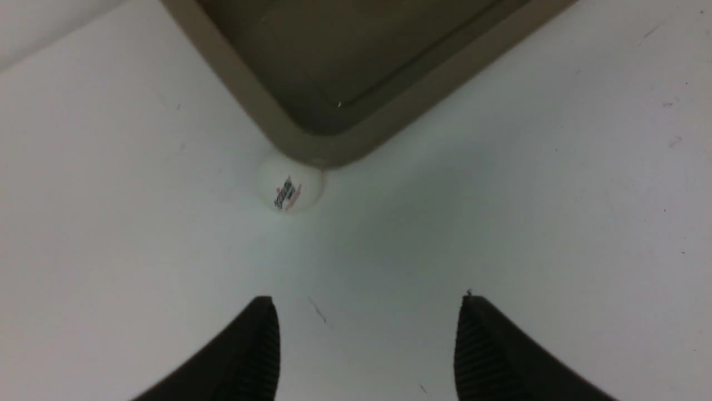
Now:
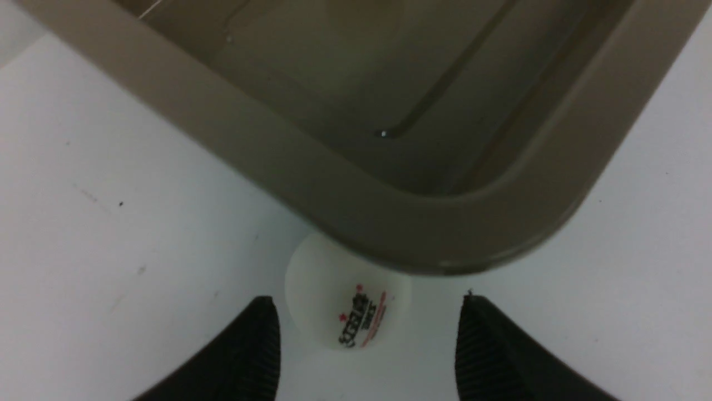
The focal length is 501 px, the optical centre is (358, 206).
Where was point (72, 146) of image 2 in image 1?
[156, 66]
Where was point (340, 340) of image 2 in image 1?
[275, 202]
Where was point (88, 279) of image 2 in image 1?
[152, 145]
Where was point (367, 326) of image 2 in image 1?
[289, 198]
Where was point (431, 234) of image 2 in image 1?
[308, 150]
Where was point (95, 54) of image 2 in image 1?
[189, 35]
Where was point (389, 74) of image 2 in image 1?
[356, 69]
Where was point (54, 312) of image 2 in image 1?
[130, 158]
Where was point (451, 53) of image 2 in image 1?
[398, 65]
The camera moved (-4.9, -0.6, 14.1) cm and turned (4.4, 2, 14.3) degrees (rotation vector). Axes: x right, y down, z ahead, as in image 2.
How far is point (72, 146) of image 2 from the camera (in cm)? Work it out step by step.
In image 1: (156, 66)
Lens distortion: small
With the camera's turn undone = (156, 66) rotated by (-4.4, -2, -14.3) degrees = (115, 160)
Parallax in x = 115 - 72 = 43 px
Pixels from centre = 115 - 358 = -243 px
Depth = (focal length * move right - pixels from centre * move ahead) / parallax = (501 * (-4.9) - (-243) * 14.1) / 43 = (-2454.9 - (-3426.3)) / 43 = 971.4 / 43 = 22.6 cm
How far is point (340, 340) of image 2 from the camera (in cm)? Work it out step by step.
In image 1: (275, 202)
Lens distortion: small
With the camera's turn undone = (275, 202) rotated by (-4.4, -2, -14.3) degrees = (263, 263)
Parallax in x = 263 - 340 = -77 px
Pixels from centre = 263 - 358 = -95 px
Depth = (focal length * move right - pixels from centre * move ahead) / parallax = (501 * (-4.9) - (-95) * 14.1) / (-77) = (-2454.9 - (-1339.5)) / (-77) = -1115.4 / (-77) = 14.5 cm
